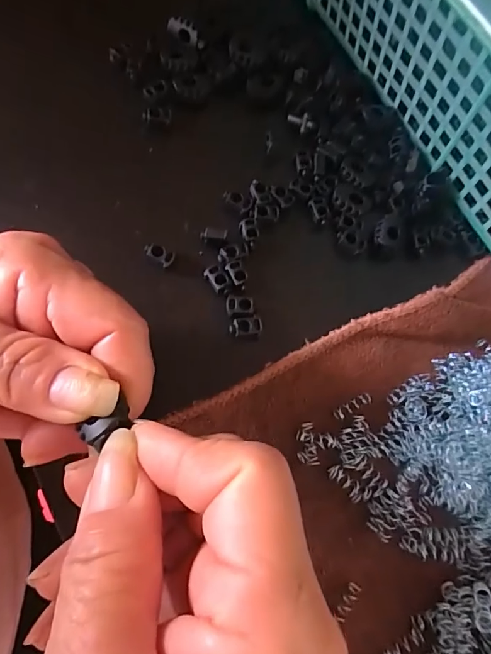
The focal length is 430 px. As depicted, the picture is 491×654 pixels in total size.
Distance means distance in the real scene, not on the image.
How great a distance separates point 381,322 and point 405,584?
0.12 metres

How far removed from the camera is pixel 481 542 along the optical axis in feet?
0.62

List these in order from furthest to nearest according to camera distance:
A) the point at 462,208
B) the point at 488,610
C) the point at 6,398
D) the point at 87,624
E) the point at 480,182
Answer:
the point at 462,208 → the point at 480,182 → the point at 488,610 → the point at 6,398 → the point at 87,624

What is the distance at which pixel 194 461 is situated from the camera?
11.3 centimetres

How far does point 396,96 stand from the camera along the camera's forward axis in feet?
0.79

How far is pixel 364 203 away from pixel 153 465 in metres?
0.18

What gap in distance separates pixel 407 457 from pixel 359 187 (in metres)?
0.14

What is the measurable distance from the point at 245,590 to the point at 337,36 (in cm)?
29.2

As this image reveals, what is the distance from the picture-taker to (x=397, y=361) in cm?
21.8

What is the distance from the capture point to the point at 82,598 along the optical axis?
0.10m

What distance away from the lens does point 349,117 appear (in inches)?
9.72

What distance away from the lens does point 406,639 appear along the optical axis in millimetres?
179

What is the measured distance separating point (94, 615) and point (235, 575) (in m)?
0.03

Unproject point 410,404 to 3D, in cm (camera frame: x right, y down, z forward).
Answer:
(7.8, 3.7, 20.5)

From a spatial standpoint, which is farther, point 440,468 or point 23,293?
point 440,468

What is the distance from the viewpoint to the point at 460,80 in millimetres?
194

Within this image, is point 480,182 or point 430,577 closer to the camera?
point 430,577

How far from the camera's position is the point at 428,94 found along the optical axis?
21.7 cm

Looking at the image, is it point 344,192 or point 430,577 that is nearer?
point 430,577

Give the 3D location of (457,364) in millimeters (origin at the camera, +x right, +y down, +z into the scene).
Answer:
(105, 19, 214)

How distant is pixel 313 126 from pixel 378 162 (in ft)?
0.14

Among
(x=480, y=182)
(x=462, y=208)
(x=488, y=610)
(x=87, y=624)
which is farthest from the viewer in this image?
(x=462, y=208)

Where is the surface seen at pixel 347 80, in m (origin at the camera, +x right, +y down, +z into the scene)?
(0.060, -0.144, 0.253)
